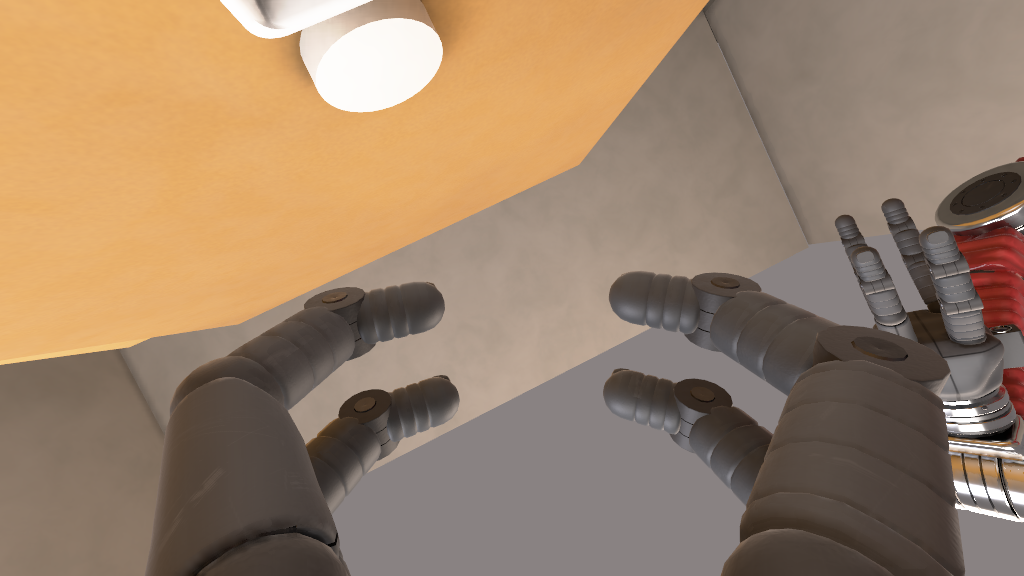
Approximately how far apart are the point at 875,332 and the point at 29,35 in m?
0.318

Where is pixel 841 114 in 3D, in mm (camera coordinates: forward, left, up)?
(1846, -1652, 870)

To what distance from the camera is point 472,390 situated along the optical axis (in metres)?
2.142

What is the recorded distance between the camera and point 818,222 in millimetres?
2227

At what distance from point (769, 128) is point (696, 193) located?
1.953ft

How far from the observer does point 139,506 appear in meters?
1.742

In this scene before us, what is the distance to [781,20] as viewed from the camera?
190.7cm

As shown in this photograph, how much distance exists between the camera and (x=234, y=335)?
2036 mm

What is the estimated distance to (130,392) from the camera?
1943mm

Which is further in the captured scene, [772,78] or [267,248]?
[772,78]

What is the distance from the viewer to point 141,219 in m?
0.326

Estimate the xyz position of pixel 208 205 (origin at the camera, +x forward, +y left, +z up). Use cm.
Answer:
(35.5, 29.2, 7.9)

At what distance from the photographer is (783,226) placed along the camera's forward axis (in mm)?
2293

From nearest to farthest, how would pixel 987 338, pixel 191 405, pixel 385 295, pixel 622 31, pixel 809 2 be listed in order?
pixel 191 405, pixel 385 295, pixel 987 338, pixel 622 31, pixel 809 2

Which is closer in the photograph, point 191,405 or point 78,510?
point 191,405

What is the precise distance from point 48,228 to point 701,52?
2843 millimetres

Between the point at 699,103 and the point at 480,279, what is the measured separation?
1.712 meters

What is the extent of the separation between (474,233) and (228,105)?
1901 mm

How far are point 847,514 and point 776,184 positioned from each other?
2.844 metres

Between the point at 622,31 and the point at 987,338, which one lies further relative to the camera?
the point at 622,31

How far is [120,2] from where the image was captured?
0.165m

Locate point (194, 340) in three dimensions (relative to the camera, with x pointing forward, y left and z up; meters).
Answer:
(2.020, 1.741, -0.288)

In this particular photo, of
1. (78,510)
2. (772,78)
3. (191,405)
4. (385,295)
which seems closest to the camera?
(191,405)
